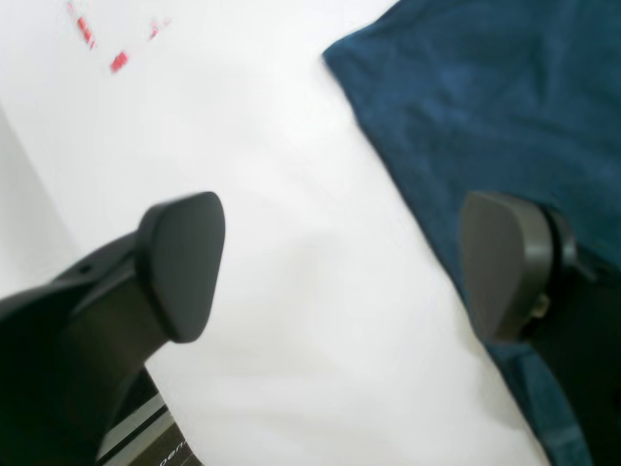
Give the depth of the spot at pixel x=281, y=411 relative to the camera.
Roughly 29.2 cm.
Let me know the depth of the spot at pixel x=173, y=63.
Roughly 24.9 cm.
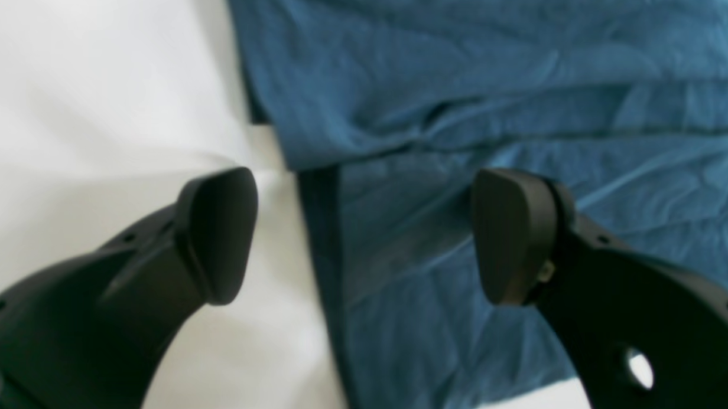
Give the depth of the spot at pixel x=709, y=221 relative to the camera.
Roughly 14.9 cm.
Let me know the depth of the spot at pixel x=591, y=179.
Roughly 12.2 cm.
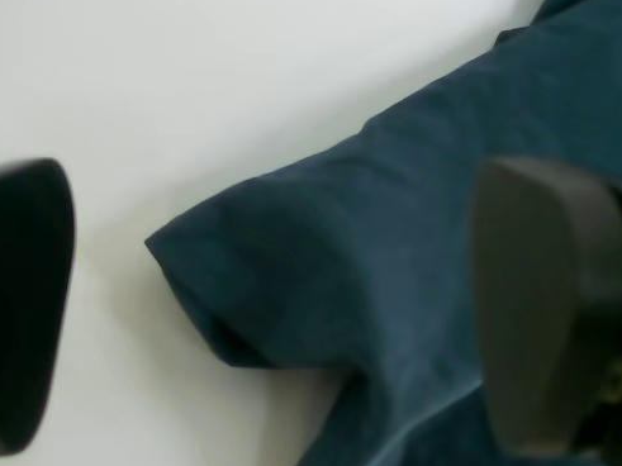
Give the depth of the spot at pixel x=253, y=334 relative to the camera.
Roughly 22.6 cm.
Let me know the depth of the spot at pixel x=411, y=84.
Roughly 25.7 cm.
